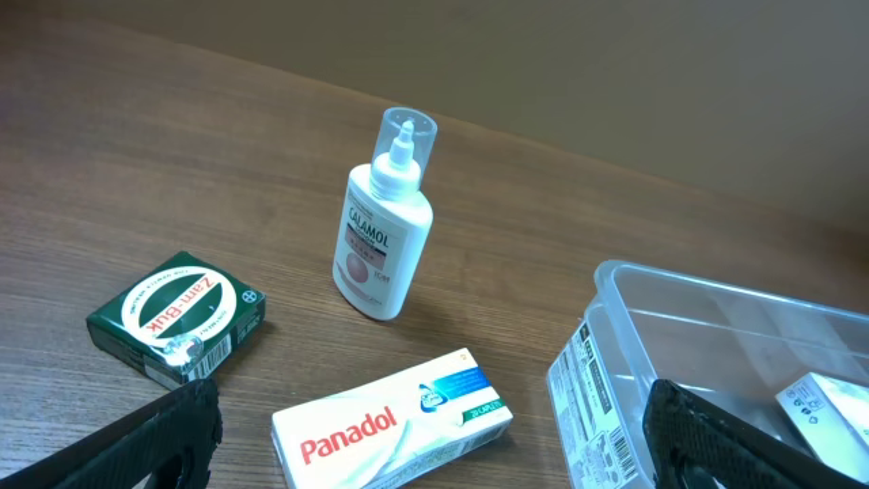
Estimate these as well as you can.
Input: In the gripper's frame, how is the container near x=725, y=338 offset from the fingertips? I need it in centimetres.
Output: 18.5 centimeters right / 10.5 centimeters down / 15.5 centimeters forward
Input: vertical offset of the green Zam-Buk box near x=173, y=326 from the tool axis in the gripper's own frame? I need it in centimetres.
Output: 6.8 centimeters down
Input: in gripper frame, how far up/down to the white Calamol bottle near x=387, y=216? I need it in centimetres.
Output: 2.3 centimeters down
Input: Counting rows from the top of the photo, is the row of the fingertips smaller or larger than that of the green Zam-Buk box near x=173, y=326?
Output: larger
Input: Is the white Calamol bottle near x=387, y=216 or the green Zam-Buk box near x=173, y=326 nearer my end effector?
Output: the white Calamol bottle
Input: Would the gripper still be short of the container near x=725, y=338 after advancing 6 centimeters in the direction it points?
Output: yes
